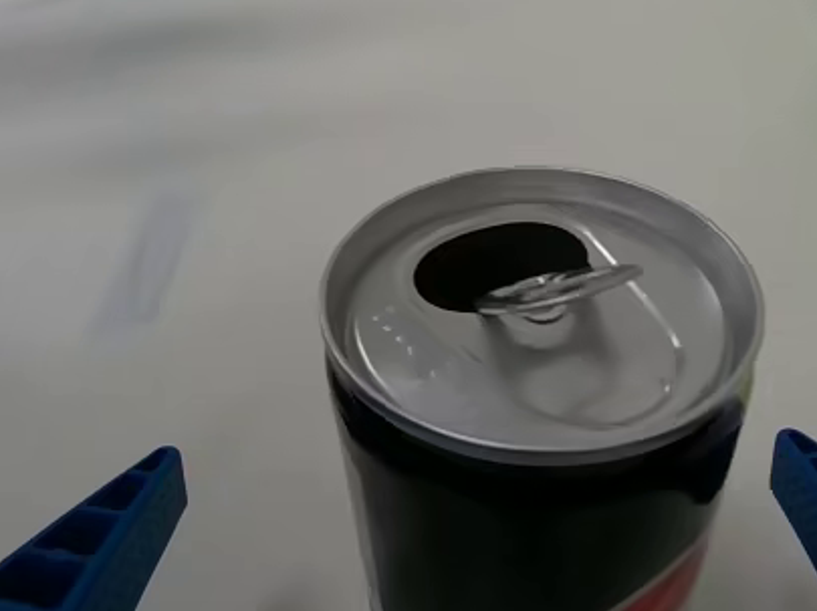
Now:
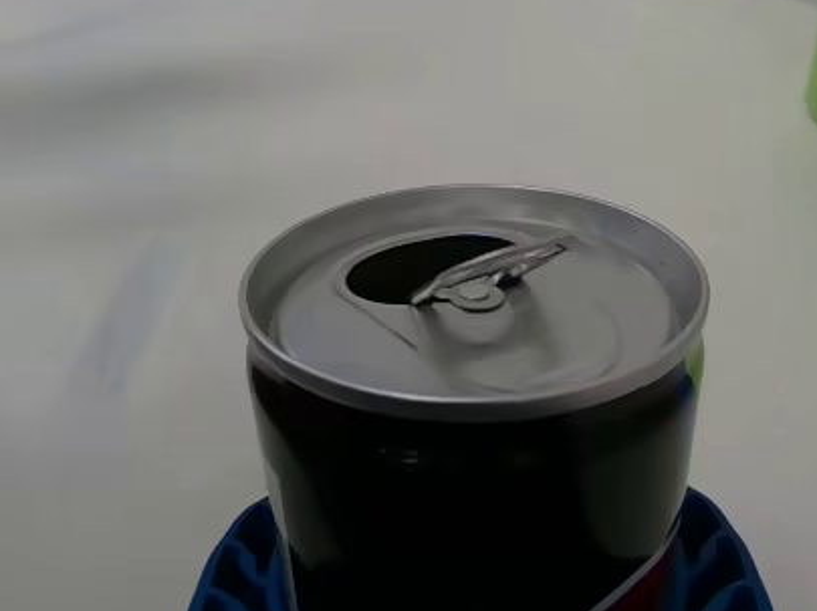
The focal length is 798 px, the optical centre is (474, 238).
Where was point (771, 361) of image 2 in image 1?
[810, 287]
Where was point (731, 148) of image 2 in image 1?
[767, 87]
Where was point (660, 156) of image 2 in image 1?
[695, 95]
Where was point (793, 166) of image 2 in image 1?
out of view
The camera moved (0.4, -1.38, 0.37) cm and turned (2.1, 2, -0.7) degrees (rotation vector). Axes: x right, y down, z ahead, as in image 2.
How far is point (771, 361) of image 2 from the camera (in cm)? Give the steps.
In image 1: (810, 287)
Lens distortion: small
Corrected for the turn = (810, 287) rotated by (-2.1, -2, 0.7) degrees = (778, 319)
Disparity in y = 319 - 361 = -42 px
Pixels from centre = 319 - 238 = 81 px
Depth = (focal length * move down - pixels from centre * move ahead) / disparity = (798 * (-1.38) - 81 * 0.37) / (-42) = (-1101.24 - 29.97) / (-42) = -1131.21 / (-42) = 26.9 cm
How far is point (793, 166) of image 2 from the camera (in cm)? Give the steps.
In image 1: out of view, so can't triangulate
Depth ≈ 37.0 cm
